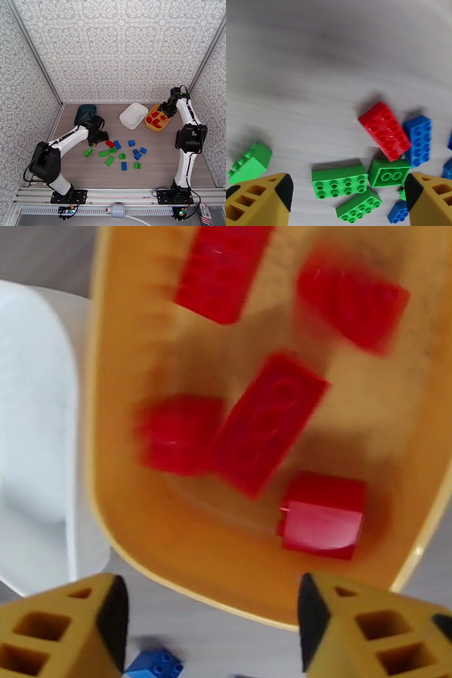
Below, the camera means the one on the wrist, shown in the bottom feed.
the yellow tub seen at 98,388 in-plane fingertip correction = 5.7 centimetres to the left, 0.6 centimetres up
